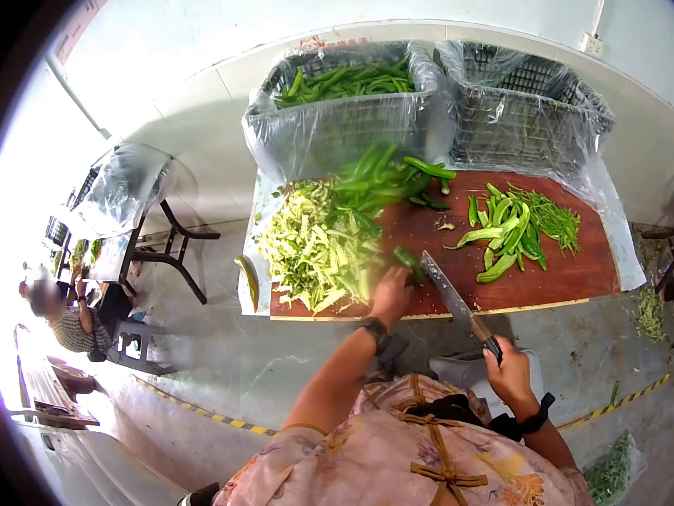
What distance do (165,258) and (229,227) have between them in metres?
0.553

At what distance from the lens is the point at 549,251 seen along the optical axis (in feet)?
1.652

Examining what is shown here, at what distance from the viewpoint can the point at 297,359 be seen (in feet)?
4.170

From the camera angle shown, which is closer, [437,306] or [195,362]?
[437,306]

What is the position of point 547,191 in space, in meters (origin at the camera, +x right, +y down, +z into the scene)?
(0.614, -0.200, 0.567)

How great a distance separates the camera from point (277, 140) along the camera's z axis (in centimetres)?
55.8

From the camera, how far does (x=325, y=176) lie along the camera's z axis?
28.28 inches

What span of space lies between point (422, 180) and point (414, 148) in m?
0.087

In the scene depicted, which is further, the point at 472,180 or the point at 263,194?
the point at 263,194

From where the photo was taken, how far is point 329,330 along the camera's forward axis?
128.3cm

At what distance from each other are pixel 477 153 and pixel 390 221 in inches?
12.39

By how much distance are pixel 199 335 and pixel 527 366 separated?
5.476 feet

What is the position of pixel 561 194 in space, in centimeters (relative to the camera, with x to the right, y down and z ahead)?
(67.3, -19.6, 55.5)

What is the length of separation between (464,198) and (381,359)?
46.0cm

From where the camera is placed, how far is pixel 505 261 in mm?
518

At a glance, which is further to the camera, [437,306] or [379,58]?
[379,58]

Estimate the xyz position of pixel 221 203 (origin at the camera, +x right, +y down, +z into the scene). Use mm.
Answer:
(-728, -312, 1480)

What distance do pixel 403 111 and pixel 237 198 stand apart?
1225mm

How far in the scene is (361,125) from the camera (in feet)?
1.795

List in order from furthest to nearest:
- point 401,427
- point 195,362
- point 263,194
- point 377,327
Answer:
point 195,362, point 263,194, point 377,327, point 401,427

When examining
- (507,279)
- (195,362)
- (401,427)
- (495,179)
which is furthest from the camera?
(195,362)

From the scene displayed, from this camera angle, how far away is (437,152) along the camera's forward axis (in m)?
0.675

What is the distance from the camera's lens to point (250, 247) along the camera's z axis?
2.309 feet
